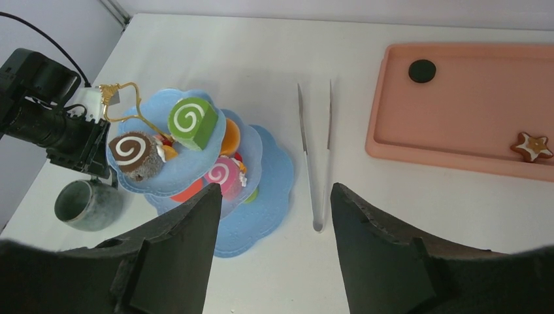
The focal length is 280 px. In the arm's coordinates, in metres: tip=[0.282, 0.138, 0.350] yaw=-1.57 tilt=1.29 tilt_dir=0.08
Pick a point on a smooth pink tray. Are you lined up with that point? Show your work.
Smooth pink tray: pixel (447, 122)
Spot straight below the gripper: (328, 245)
Gap right in the image ≈ 0.215 m
Gap up in the image ≈ 0.195 m
Image right, in the arm's axes = (cos(yaw), sin(yaw)) = (cos(-1.57), sin(-1.57)) = (0.001, -1.000)
Image up, in the arm's axes = (-sin(yaw), cos(yaw)) = (1.000, 0.001)
Move = gap right × image right + gap up × image up = 0.215 × (0.001, -1.000) + 0.195 × (1.000, 0.001) = (0.195, -0.215) m
New position = tip + move = (0.282, 0.138) + (0.195, -0.215) = (0.477, -0.077) m
Length of the move = √(0.195² + (-0.215)²) = 0.290 m
Lined up (within 0.02 m)? 0.290 ≥ 0.02, so no
